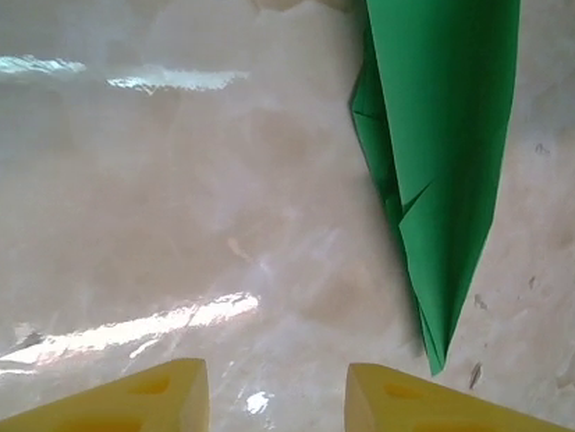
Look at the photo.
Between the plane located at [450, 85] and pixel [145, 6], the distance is 11.4 centimeters.
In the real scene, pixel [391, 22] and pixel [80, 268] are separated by 12.2 centimeters, point to point.
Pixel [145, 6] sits 13.5 centimeters from the camera.
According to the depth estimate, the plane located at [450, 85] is 19.8 centimeters from the camera.
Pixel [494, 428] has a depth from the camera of 7.2 centimeters.
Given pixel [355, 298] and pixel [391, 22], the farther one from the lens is pixel [355, 298].
